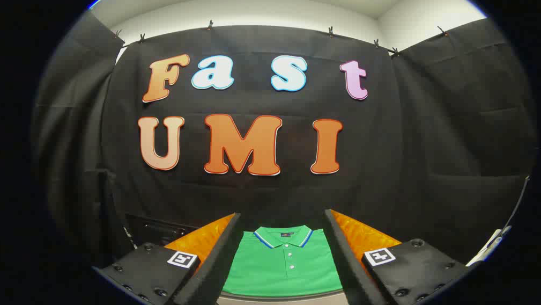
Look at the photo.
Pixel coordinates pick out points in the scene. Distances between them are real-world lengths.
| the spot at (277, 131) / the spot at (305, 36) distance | 73.6 centimetres |
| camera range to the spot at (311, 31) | 83.8 centimetres |
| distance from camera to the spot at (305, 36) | 83.6 centimetres |
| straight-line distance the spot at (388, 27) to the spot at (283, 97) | 152.6 centimetres |
